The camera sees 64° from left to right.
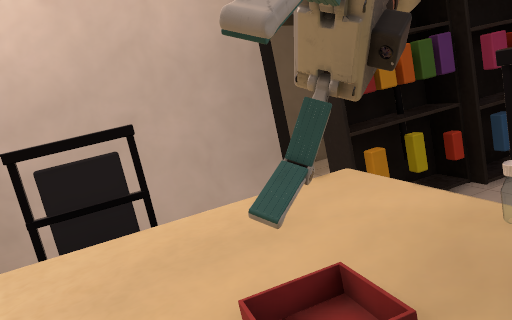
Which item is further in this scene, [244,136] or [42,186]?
[244,136]

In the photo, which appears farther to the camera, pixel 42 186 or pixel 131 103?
pixel 131 103

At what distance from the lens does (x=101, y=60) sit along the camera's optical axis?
276.5 cm

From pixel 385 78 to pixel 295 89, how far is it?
2.066 meters

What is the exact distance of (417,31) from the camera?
2.699 metres

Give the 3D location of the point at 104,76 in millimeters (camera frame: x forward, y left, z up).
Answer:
(2782, 1025, 565)

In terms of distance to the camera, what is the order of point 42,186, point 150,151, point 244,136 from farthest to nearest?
1. point 244,136
2. point 150,151
3. point 42,186

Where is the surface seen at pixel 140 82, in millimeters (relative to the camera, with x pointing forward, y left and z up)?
(2861, 804, 539)

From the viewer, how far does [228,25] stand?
7.50 inches

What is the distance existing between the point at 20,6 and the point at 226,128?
154.0 cm

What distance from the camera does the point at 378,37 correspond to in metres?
0.297

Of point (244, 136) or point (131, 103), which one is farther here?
point (244, 136)

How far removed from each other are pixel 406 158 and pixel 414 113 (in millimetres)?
341

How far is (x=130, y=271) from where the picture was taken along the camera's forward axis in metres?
0.701

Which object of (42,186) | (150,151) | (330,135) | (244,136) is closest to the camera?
(42,186)

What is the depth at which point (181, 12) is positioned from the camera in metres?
2.902

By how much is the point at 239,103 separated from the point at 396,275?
2682mm

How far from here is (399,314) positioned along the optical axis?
0.382 m

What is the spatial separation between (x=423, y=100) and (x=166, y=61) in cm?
191.7

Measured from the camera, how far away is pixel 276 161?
10.680 feet

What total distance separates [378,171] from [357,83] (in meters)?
2.347

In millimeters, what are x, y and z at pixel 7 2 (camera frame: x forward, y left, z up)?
(2556, 1546, 980)

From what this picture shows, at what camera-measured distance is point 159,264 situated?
0.704m
